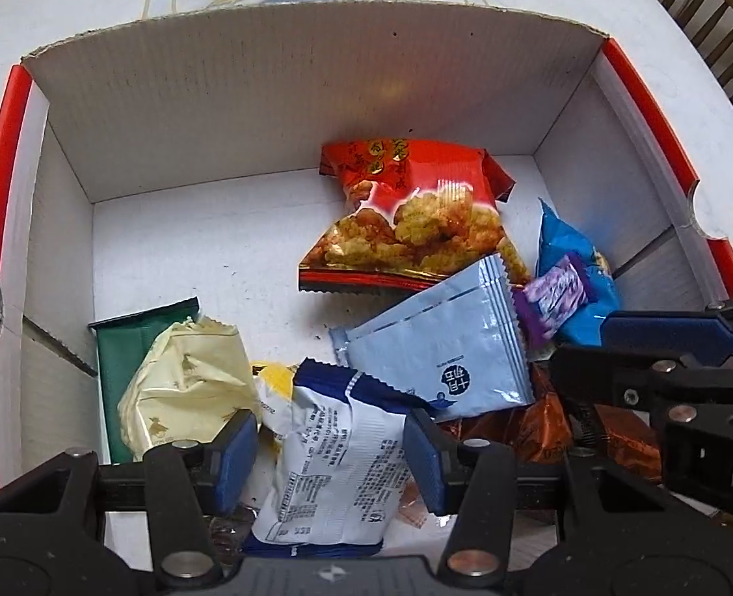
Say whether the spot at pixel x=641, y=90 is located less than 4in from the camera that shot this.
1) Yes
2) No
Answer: 2) No
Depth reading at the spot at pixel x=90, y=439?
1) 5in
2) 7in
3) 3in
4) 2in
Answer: 2) 7in
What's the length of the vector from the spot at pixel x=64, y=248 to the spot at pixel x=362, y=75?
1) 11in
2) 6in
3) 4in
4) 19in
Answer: 2) 6in
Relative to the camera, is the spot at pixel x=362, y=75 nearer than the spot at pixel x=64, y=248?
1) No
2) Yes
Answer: 1) No
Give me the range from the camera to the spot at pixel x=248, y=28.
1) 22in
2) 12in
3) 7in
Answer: 3) 7in
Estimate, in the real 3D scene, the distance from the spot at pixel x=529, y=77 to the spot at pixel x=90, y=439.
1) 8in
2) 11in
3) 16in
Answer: 2) 11in
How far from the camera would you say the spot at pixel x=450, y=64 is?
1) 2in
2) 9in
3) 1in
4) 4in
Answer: 2) 9in
